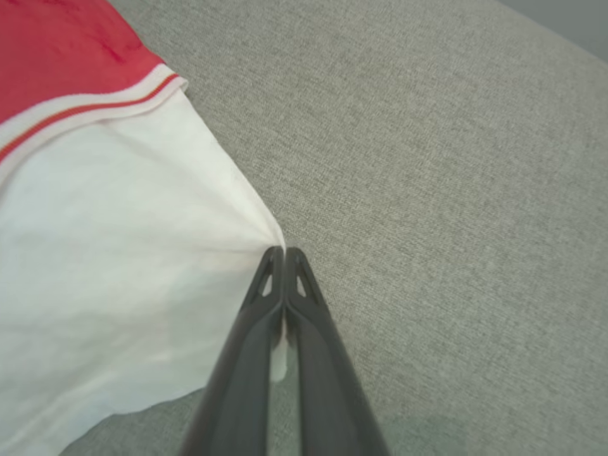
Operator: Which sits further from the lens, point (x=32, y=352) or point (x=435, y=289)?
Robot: Point (x=435, y=289).
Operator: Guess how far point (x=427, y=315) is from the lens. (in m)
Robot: 0.134 m.
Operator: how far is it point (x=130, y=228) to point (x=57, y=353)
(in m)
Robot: 0.050 m.
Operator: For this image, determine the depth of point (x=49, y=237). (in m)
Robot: 0.104 m.
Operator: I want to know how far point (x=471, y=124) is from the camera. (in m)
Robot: 0.160 m.
